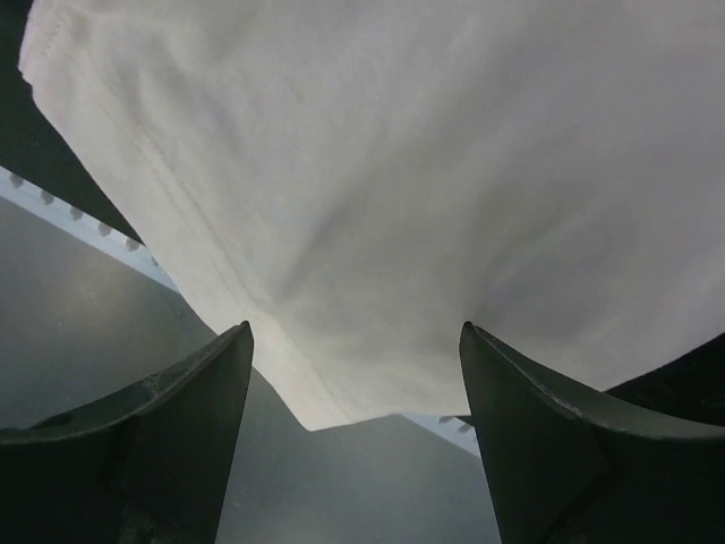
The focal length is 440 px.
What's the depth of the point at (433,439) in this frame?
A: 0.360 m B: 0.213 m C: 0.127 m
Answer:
B
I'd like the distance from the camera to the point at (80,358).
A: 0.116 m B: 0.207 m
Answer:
B
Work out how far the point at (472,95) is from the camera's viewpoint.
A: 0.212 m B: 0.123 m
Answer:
B
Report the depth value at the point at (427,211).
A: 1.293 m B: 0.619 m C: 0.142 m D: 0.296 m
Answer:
C
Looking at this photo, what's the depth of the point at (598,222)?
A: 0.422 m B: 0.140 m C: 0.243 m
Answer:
B
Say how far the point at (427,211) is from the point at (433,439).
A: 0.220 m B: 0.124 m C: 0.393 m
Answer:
B
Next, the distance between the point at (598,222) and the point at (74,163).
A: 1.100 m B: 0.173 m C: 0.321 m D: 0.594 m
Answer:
B
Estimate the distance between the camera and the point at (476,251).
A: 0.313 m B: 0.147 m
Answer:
B
